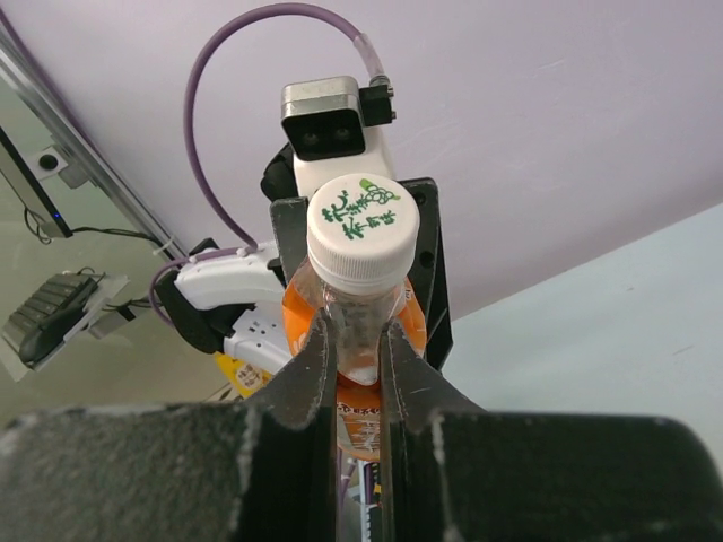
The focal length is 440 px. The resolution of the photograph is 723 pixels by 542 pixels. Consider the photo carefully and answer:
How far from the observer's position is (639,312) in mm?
645

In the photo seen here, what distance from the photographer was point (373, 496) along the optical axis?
0.619m

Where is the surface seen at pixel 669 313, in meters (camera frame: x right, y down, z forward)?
(0.429, 0.056, 0.619)

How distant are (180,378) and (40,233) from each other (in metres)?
0.430

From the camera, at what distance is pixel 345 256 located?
4.13 inches

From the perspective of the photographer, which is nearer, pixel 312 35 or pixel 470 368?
pixel 312 35

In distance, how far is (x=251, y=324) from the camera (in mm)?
575

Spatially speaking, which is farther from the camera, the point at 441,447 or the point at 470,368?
the point at 470,368

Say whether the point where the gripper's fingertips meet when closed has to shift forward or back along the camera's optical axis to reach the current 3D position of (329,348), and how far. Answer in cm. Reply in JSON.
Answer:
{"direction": "back", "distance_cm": 4.0}

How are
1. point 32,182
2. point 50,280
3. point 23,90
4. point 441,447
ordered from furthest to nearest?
point 50,280 > point 23,90 > point 32,182 > point 441,447

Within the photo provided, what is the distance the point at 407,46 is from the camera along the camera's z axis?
0.651 m

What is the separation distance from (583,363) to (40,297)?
96.2 cm

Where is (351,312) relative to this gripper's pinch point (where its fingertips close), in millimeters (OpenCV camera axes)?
(-3, -6, -24)

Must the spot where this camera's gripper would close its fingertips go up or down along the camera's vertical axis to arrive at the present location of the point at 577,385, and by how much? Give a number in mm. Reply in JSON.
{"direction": "down", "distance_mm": 137}

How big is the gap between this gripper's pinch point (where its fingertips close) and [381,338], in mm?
29

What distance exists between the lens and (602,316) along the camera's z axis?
2.206 ft

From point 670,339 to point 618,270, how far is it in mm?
172

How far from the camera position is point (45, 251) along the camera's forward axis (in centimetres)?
87.3

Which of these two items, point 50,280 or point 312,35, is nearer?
point 312,35

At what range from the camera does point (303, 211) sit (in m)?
0.243

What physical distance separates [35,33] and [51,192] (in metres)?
0.226

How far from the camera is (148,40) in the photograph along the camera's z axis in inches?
24.43

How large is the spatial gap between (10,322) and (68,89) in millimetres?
495

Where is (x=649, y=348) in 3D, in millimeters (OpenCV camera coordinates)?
(382, 101, 592)

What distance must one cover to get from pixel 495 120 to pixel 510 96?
0.041 metres

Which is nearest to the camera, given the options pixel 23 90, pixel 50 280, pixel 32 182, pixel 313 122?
pixel 313 122

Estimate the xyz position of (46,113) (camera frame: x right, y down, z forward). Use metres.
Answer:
(-0.462, -0.232, 0.632)
